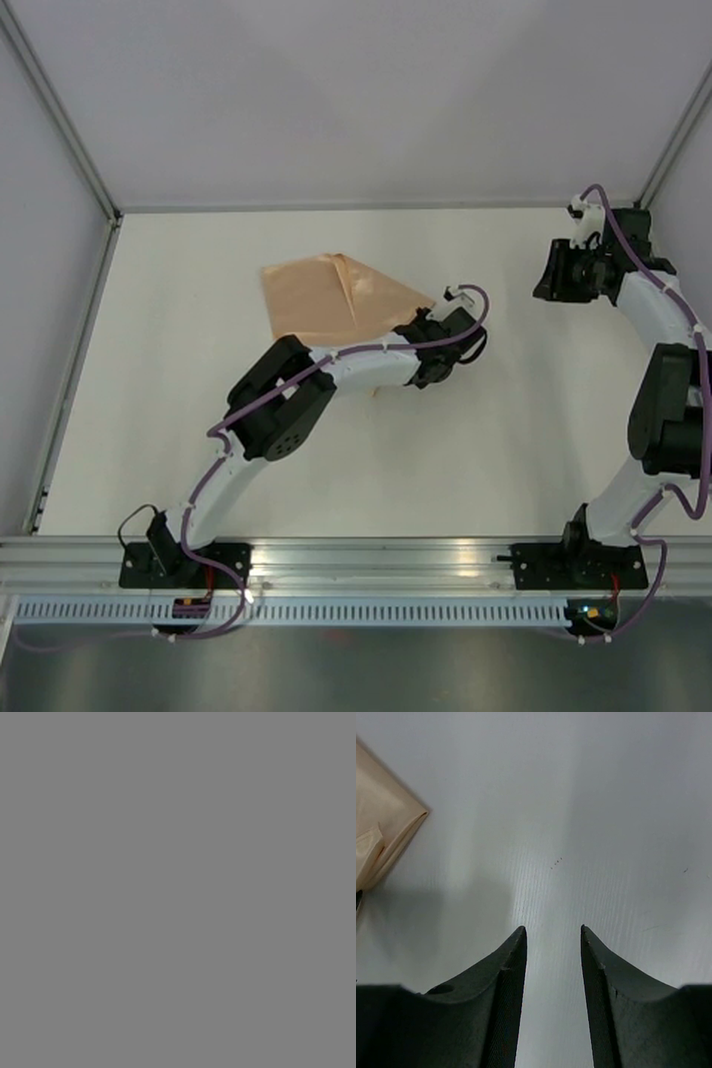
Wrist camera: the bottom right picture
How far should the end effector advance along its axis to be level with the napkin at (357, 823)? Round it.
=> 18 centimeters forward.
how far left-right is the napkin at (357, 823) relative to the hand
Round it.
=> 21 centimeters left or so.
